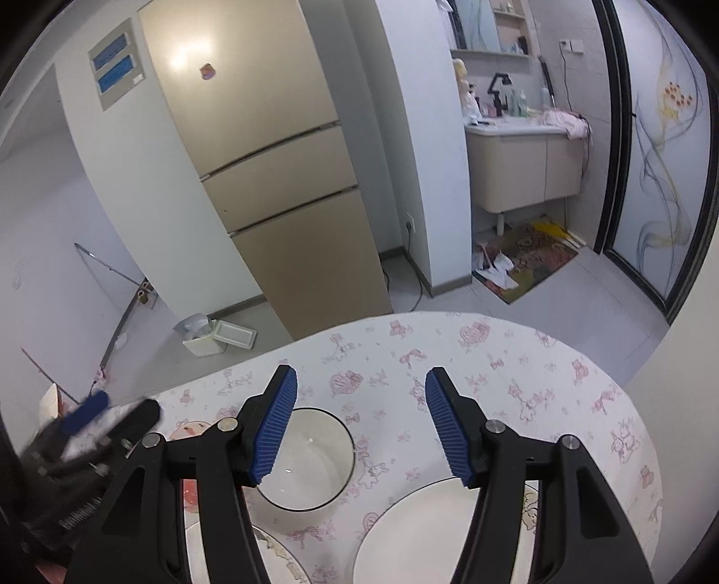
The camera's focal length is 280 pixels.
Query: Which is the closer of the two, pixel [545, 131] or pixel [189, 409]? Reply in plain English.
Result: Pixel [189, 409] is in front.
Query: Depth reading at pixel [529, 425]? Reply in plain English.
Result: 25.1 centimeters.
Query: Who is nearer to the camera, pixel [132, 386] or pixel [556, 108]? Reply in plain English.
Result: Pixel [556, 108] is the nearer one.
